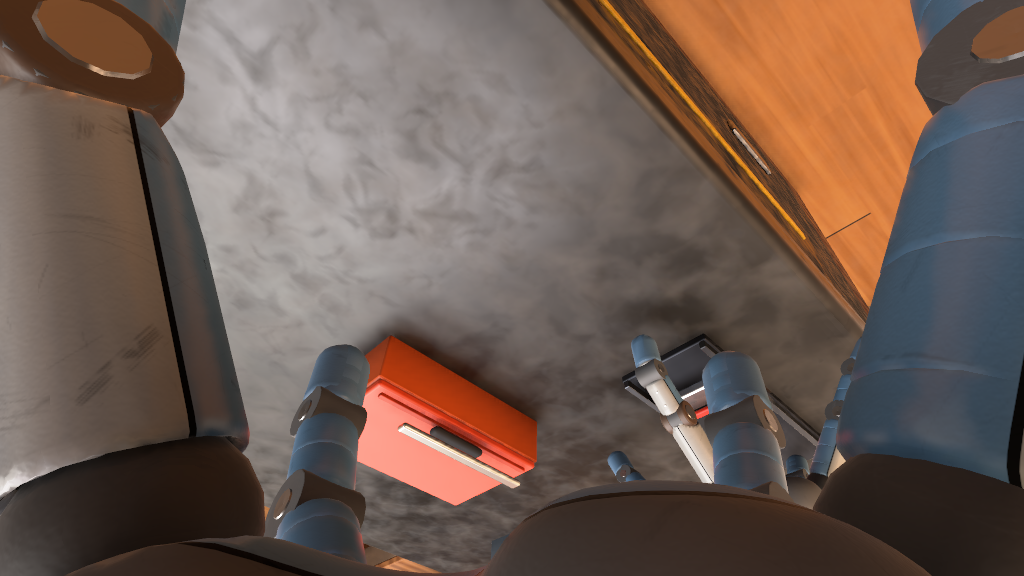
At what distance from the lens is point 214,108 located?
1.226ft

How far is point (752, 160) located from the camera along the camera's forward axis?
0.891 meters

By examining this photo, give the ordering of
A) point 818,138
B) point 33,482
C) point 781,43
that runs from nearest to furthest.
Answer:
point 33,482
point 781,43
point 818,138

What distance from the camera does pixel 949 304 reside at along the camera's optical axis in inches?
2.16

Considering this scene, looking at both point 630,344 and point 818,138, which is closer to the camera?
point 630,344

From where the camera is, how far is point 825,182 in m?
1.343

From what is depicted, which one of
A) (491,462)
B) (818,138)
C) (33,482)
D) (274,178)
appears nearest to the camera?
(33,482)

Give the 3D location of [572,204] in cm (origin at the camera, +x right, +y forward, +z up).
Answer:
(4.6, 41.5, 6.3)

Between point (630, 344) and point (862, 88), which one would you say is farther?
point (862, 88)

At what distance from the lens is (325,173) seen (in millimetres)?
405

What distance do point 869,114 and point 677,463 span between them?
1.013 metres

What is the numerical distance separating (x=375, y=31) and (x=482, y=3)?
68mm

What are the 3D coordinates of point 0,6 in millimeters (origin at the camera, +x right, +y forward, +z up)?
(-60, 64, 33)

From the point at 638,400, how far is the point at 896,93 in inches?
42.23

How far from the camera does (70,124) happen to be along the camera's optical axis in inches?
2.48

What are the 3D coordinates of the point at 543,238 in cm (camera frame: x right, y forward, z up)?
(2.5, 43.8, 4.0)

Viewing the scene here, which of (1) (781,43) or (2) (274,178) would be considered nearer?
(2) (274,178)

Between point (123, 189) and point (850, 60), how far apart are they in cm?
139.7

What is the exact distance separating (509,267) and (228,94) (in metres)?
0.237

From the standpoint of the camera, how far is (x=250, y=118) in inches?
14.87

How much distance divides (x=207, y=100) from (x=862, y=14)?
1220 millimetres

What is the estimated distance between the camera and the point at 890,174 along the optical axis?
4.336 feet

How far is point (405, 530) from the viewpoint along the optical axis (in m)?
0.822
